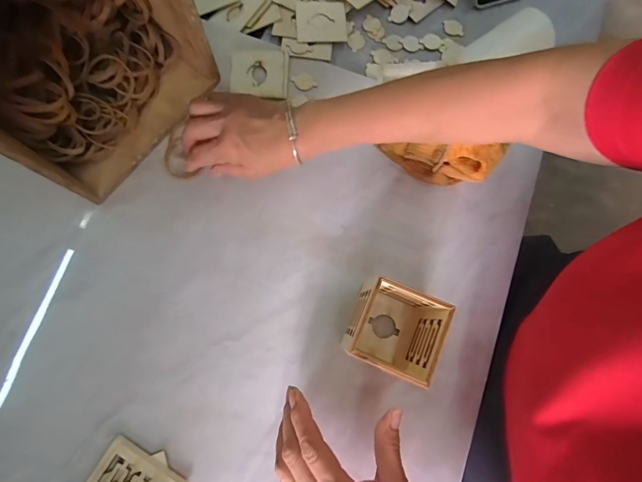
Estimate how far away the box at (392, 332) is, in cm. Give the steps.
Edge pixels: (352, 312), (442, 348)
Real size ≈ 8.8 cm
Apparent size = sqrt((442 - 352)^2 + (348 - 312)^2) = 97 px
Focal length ≈ 340 px
Depth = focal length * real size / apparent size = 340 * 8.8 / 97 = 30.8 cm
